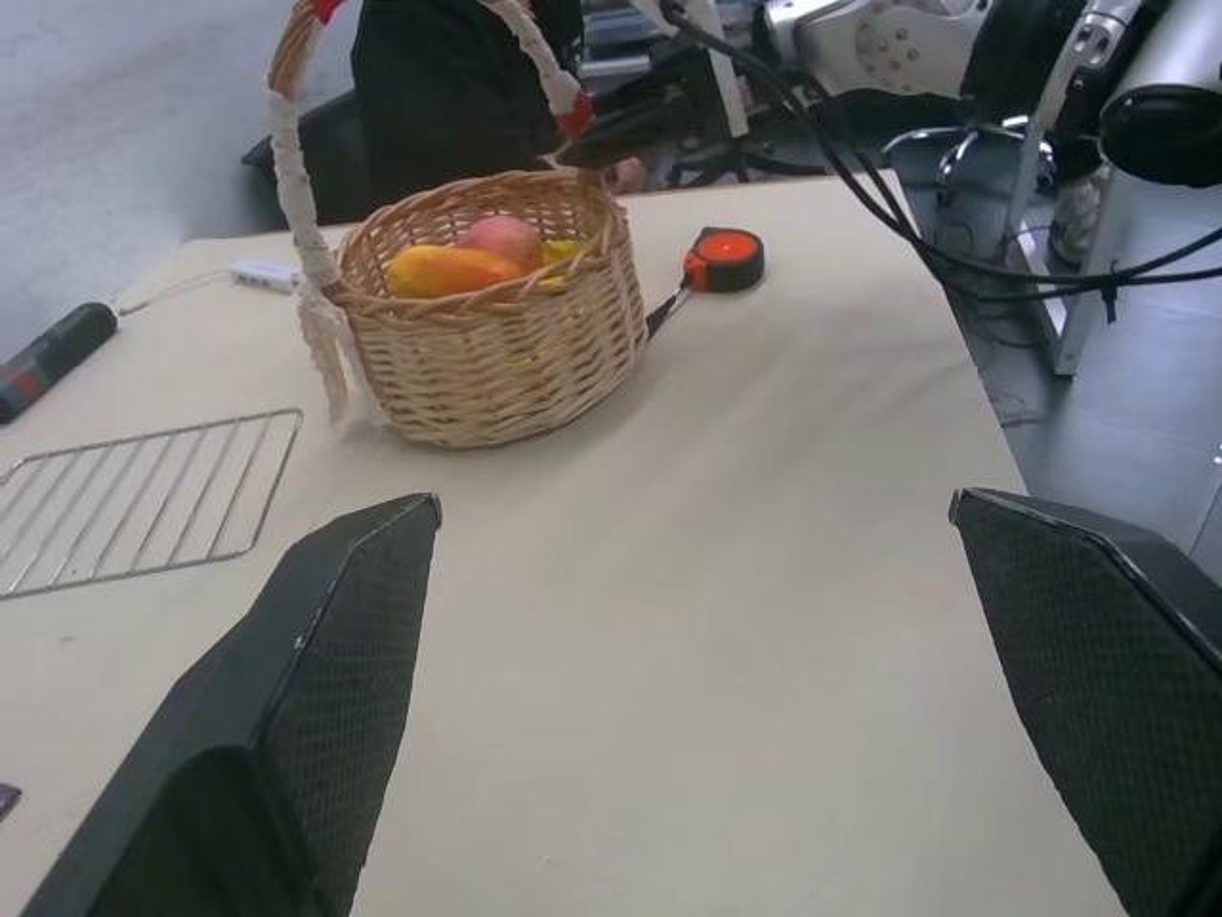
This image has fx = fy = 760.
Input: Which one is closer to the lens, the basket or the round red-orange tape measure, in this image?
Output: The basket.
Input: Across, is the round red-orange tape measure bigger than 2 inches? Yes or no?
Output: Yes.
